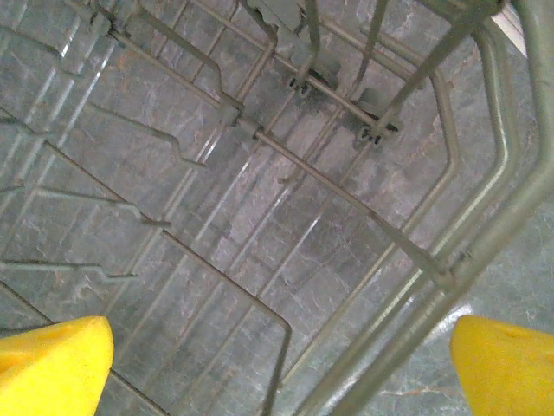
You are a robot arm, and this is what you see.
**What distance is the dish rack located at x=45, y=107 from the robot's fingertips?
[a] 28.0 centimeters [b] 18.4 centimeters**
[a] 28.0 centimeters

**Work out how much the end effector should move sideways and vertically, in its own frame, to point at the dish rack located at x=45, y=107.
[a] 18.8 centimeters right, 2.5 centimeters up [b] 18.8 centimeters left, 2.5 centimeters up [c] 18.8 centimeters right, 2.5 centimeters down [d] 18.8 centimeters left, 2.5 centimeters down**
[b] 18.8 centimeters left, 2.5 centimeters up

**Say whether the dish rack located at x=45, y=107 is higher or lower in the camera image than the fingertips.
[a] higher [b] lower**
[a] higher

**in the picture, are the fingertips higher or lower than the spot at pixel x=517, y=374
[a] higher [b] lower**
[a] higher

